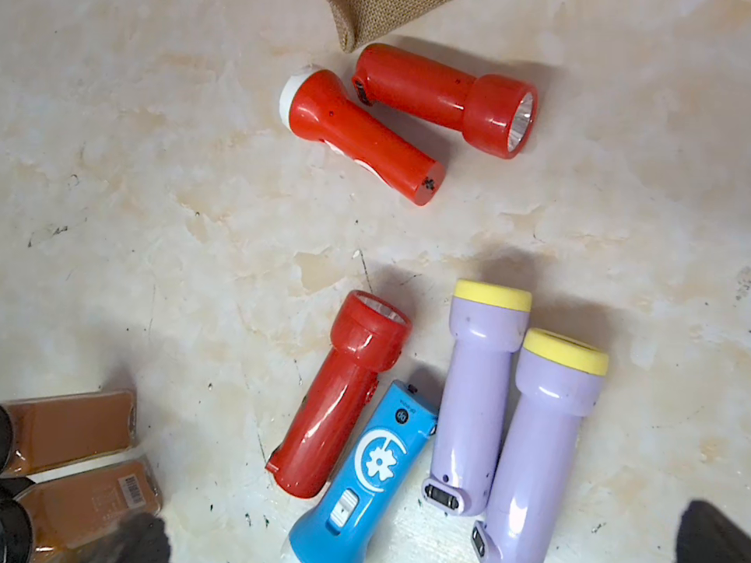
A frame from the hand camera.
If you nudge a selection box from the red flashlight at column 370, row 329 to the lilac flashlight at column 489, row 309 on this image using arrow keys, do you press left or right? right
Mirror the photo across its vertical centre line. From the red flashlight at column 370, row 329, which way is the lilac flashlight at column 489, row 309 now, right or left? left
